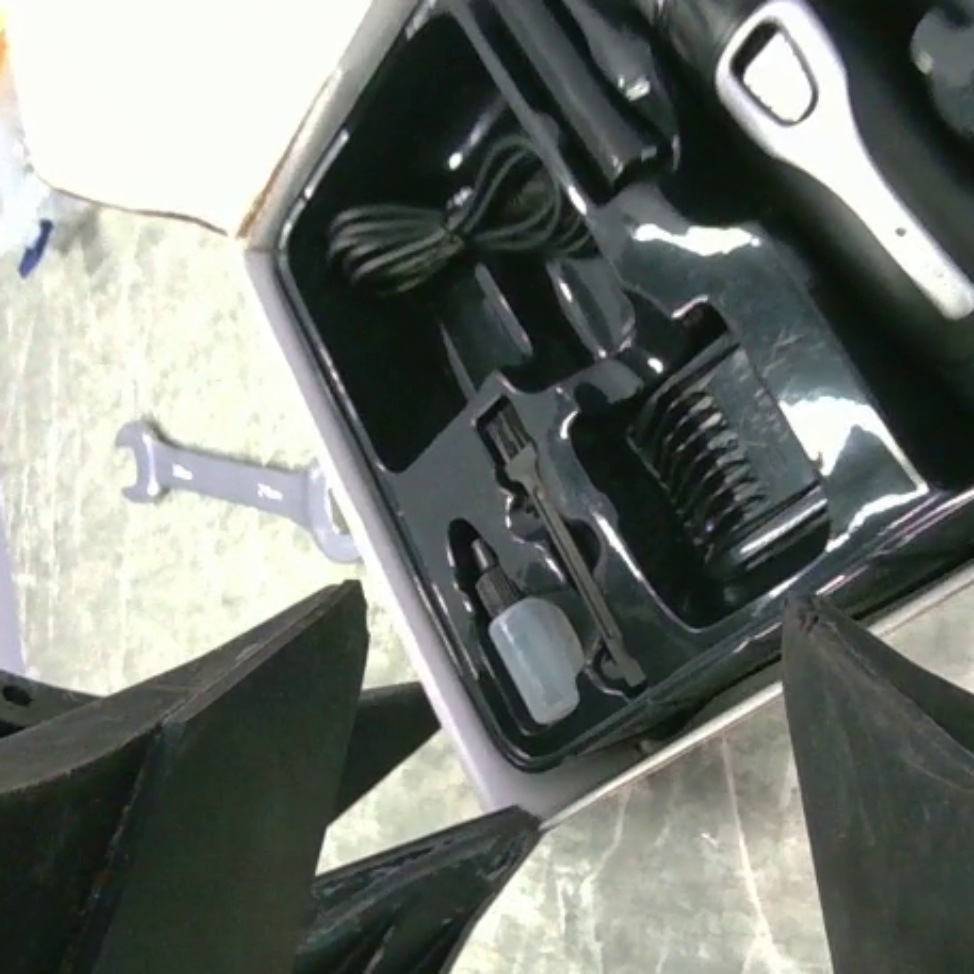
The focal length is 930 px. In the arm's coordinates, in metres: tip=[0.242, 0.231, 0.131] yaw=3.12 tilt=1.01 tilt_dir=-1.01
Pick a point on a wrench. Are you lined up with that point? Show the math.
Wrench: at (288, 491)
Going straight down, the gripper lands at: (780, 558)
Error right in the picture ≈ -0.264 m
Error up in the picture ≈ -0.003 m
Picture right, in the arm's axes = (cos(yaw), sin(yaw)) = (cos(3.12), sin(3.12)) = (-1.000, 0.022)
Picture up, in the arm's axes = (-sin(yaw), cos(yaw)) = (-0.022, -1.000)
Move = error right · picture right + error up · picture up = -0.264 · (-1.000, 0.022) + (-0.003) · (-0.022, -1.000) = (0.264, -0.003) m
New position = tip + move = (0.242, 0.231) + (0.264, -0.003) = (0.506, 0.228) m
Distance to move = √(0.264² + (-0.003)²) = 0.264 m
Lined up (within 0.02 m)? 0.264 ≥ 0.02, so no
